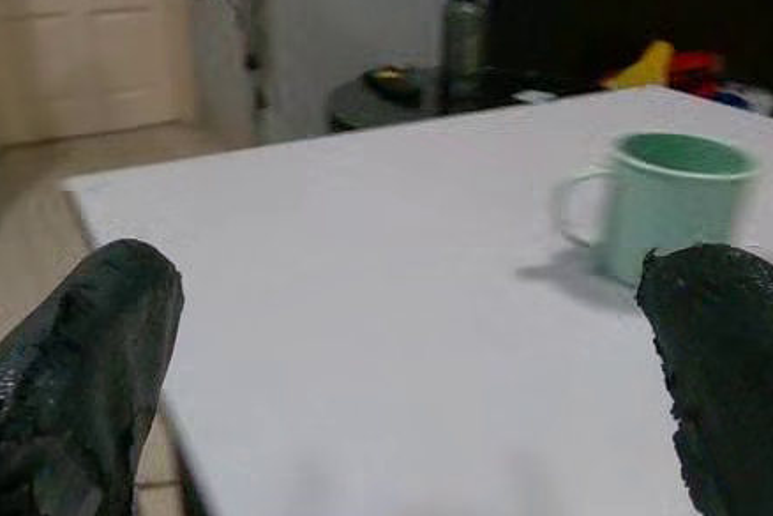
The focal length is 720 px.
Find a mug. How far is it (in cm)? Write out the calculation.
Location: (678, 184)
Opposite edges: (569, 239), (746, 156)
Size in the image = sqrt((746 - 569)^2 + (239 - 156)^2) = 195 px
True size: about 11.1 cm
Depth = focal length * true size / size in the image = 720 * 11.1 / 195 = 41.0 cm
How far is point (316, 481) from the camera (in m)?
0.283
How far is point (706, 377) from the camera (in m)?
0.082
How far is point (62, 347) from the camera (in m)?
0.070
